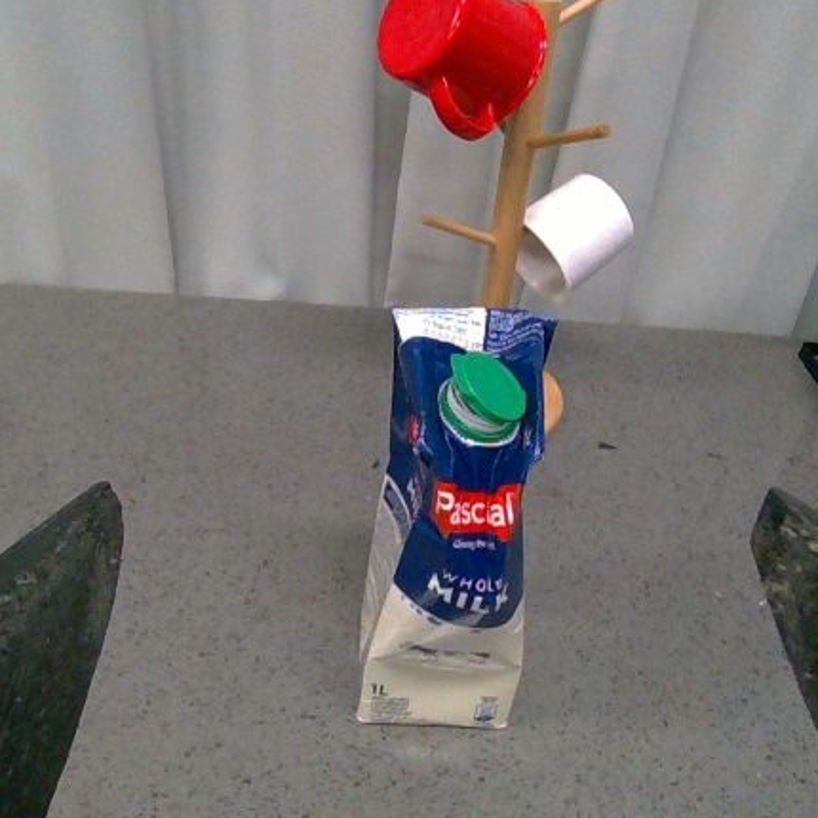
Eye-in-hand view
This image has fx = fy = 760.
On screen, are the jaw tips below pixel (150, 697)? No.
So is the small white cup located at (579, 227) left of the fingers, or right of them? Right!
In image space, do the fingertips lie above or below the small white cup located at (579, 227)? In the picture, the fingertips are below the small white cup located at (579, 227).
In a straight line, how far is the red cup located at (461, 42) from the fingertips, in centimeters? 35.0 cm.
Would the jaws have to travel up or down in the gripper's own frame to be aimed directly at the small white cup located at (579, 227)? Move down.
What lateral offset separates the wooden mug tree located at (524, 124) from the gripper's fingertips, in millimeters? 91 mm right or so.
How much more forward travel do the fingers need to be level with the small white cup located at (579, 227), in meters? About 0.413 m along the axis.
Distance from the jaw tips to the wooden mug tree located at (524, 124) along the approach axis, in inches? Looks like 15.9 in.
